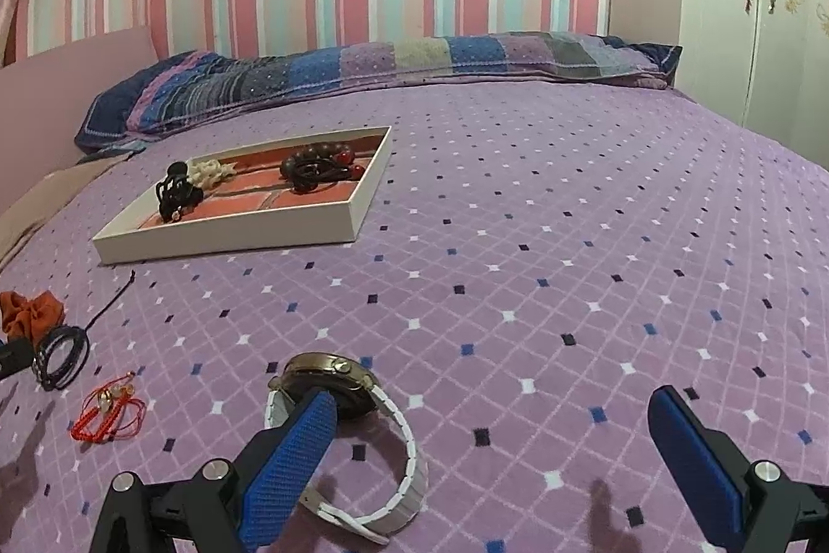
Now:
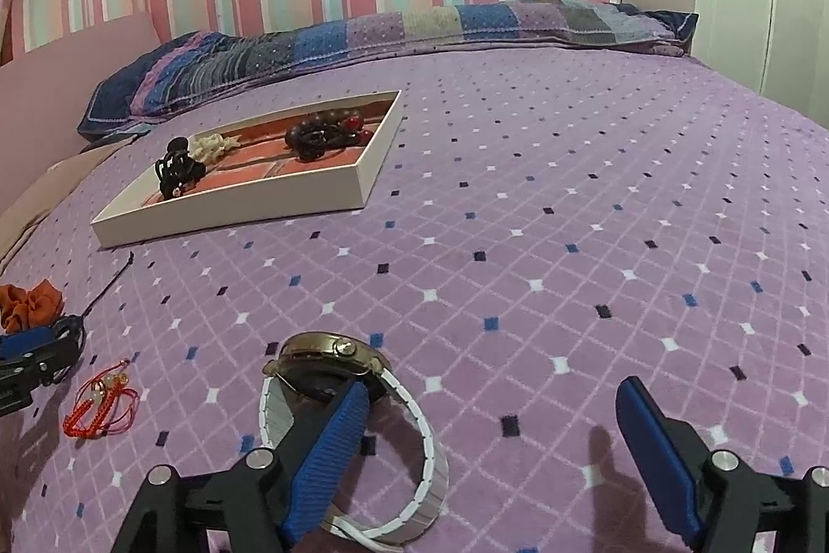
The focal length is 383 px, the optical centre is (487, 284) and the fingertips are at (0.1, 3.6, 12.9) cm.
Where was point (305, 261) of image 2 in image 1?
[301, 289]
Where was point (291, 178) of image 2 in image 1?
[286, 211]
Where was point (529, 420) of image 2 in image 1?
[499, 432]
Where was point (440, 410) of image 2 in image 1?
[421, 423]
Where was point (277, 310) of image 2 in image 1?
[276, 333]
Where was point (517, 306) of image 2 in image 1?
[492, 334]
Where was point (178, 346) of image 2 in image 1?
[183, 361]
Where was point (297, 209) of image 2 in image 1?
[292, 240]
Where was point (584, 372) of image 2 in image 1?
[549, 392]
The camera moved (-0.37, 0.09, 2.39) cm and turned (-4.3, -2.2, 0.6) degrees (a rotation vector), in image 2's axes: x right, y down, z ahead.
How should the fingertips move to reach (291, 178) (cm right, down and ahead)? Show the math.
Match in image 1: (286, 211)
Lens distortion: too large to triangulate
Depth by eye ≈ 24.2 cm
Right of the camera ≈ -14.1 cm
Down from the camera ≈ -7.6 cm
From the fingertips = (right, down, depth) - fingertips = (-14.1, -7.6, 24.2) - (0.1, 3.6, 12.9) = (-14.2, -11.2, 11.3) cm
If I closed now, would that point be between the fingertips? no
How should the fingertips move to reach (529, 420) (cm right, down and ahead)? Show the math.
Match in image 1: (499, 432)
Lens distortion: too large to triangulate
Depth by eye ≈ 13.6 cm
Right of the camera ≈ 1.6 cm
Down from the camera ≈ 5.1 cm
From the fingertips = (right, down, depth) - fingertips = (1.6, 5.1, 13.6) - (0.1, 3.6, 12.9) = (1.5, 1.5, 0.7) cm
If I closed now, would that point be between the fingertips? maybe
